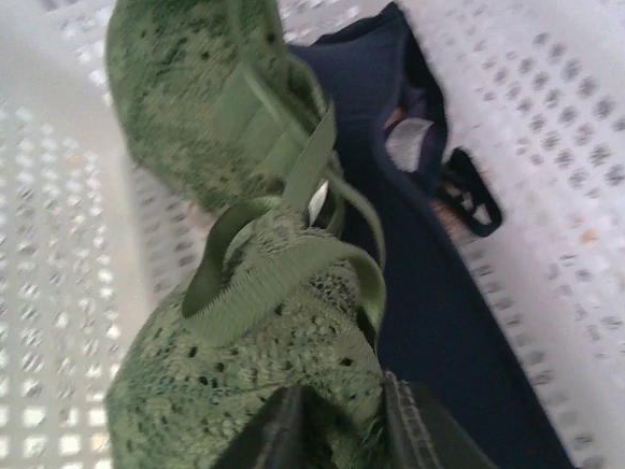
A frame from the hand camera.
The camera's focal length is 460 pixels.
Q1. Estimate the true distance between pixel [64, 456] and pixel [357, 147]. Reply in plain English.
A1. distance from pixel [64, 456] to pixel [357, 147] is roughly 163mm

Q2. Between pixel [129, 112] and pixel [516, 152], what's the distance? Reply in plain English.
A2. The straight-line distance between pixel [129, 112] and pixel [516, 152] is 166mm.

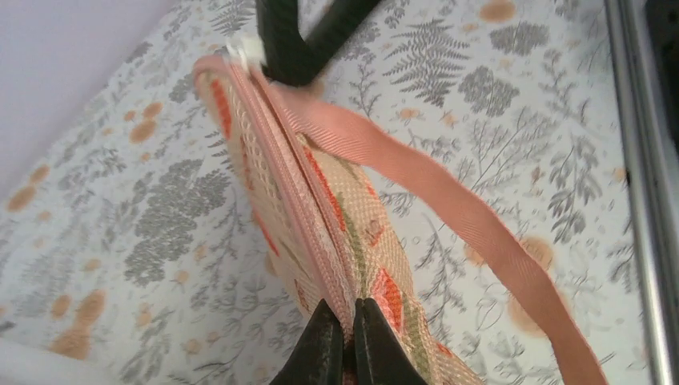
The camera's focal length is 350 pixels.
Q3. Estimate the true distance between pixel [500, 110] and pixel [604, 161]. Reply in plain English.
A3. distance from pixel [500, 110] to pixel [604, 161] is roughly 101mm

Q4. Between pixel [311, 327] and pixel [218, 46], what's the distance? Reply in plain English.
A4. The straight-line distance between pixel [311, 327] and pixel [218, 46] is 568mm.

